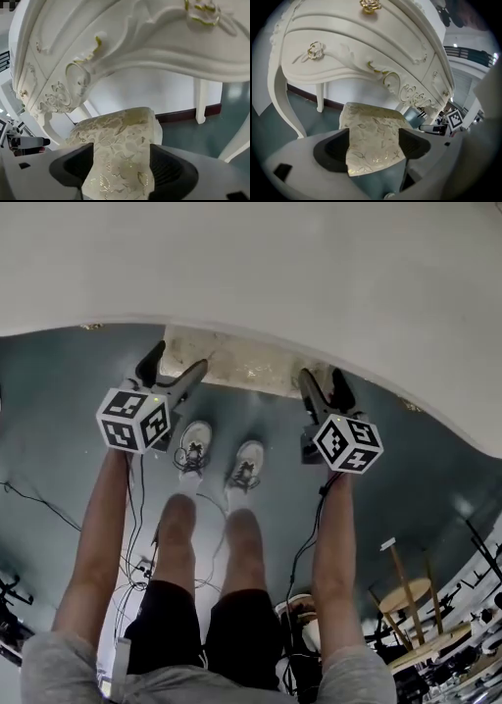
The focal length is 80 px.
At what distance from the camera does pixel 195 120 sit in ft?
1.65

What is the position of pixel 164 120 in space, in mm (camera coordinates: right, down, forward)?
(335, 166, 614)

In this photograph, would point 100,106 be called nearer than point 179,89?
No

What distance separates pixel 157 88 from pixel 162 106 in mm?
152

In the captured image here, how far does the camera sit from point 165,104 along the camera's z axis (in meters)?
0.55

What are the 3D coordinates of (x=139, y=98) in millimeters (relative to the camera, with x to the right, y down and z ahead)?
(107, -10, 592)

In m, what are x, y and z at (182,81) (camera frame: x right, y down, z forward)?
(0.361, -0.121, 0.439)

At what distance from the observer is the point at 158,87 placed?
0.51 metres

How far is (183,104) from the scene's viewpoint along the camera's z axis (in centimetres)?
50.8

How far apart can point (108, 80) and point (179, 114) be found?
603 millimetres

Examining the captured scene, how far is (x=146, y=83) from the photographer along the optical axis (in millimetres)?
518

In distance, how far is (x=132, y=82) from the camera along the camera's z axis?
1.784ft

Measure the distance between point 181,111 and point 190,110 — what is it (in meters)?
0.07

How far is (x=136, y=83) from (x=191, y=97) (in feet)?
1.31

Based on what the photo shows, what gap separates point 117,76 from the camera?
550 millimetres

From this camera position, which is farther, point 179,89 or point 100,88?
point 100,88

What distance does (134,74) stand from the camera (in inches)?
20.15

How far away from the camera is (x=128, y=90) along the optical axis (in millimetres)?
581

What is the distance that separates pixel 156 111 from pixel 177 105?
16.5 cm
